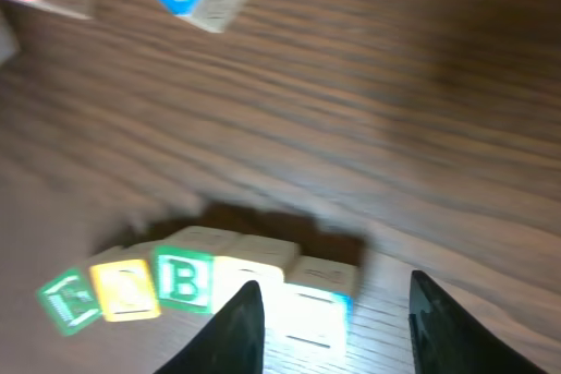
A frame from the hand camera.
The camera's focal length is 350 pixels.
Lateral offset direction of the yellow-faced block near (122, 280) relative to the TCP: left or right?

Left

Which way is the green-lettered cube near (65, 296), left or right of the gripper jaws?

Left

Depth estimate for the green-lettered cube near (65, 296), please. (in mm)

174 millimeters

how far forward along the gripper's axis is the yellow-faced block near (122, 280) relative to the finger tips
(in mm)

58 millimeters

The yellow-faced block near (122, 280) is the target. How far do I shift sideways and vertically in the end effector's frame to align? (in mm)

96 millimeters left / 43 millimeters down

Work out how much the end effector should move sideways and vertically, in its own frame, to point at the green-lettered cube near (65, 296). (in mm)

130 millimeters left / 56 millimeters down

